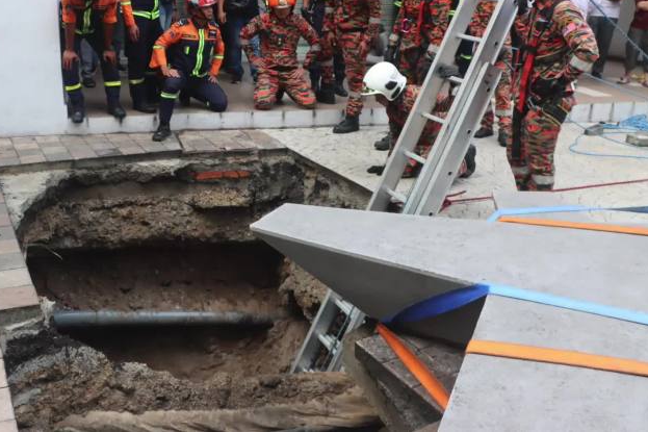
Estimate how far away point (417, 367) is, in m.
2.648
